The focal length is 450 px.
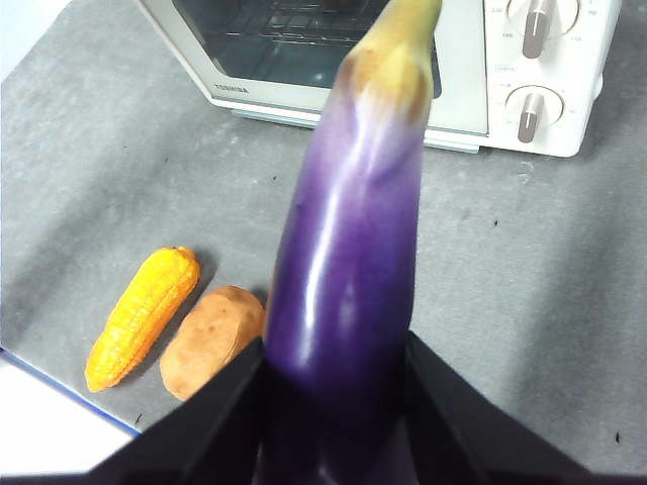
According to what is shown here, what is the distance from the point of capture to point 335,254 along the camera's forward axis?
95mm

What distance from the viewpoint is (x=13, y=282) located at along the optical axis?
1.629 feet

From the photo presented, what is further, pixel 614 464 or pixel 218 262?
pixel 218 262

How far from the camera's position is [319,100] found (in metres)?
0.418

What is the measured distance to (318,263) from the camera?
3.77 inches

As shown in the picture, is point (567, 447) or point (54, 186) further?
point (54, 186)

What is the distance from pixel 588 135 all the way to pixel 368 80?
347mm

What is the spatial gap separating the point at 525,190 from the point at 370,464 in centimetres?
32.3

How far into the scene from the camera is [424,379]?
0.093 meters

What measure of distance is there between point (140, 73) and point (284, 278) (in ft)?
2.014

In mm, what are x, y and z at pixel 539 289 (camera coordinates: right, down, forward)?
(150, 35, 331)

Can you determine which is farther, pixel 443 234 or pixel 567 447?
pixel 443 234

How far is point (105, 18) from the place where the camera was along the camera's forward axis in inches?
28.08

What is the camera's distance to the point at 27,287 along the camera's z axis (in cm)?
48.6

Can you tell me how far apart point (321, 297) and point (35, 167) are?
62.4 centimetres

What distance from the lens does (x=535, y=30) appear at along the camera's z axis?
0.241 meters

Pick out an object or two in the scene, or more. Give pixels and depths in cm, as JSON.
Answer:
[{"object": "worktop", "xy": [526, 263], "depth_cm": 34.2}, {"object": "eggplant", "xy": [349, 274], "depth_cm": 9.4}]

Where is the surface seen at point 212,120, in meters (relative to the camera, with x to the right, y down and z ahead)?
(-0.136, -0.138, 0.525)
